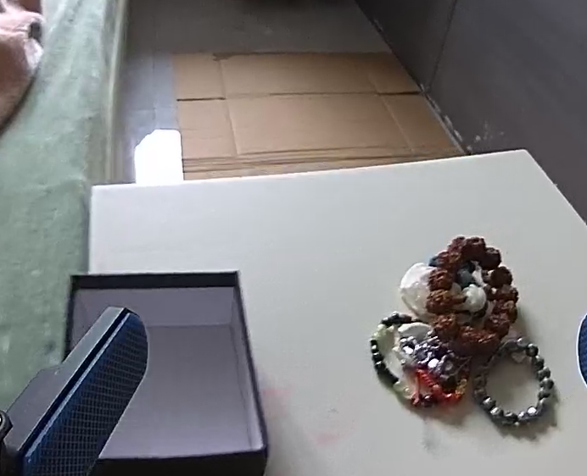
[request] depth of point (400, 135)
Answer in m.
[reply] 1.268 metres.
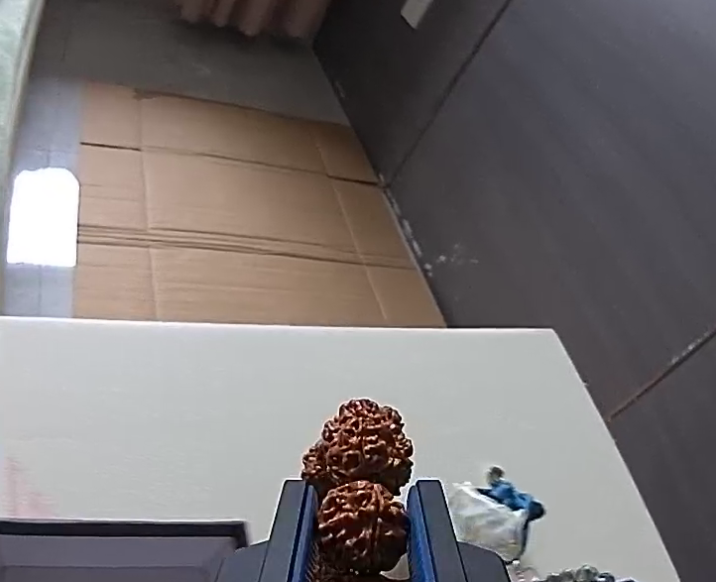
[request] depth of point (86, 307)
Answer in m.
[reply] 0.855 metres.
